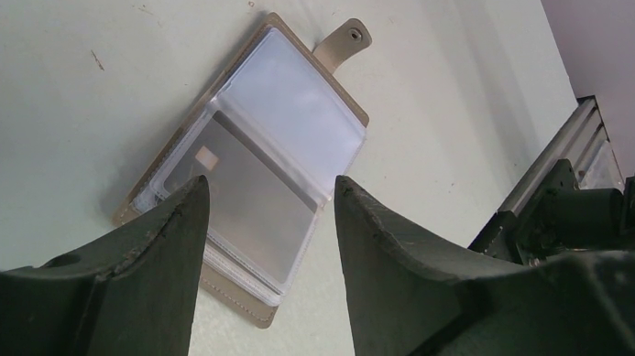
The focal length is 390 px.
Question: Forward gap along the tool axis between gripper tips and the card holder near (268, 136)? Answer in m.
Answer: 0.064

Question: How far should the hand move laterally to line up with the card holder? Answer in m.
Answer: left 0.002

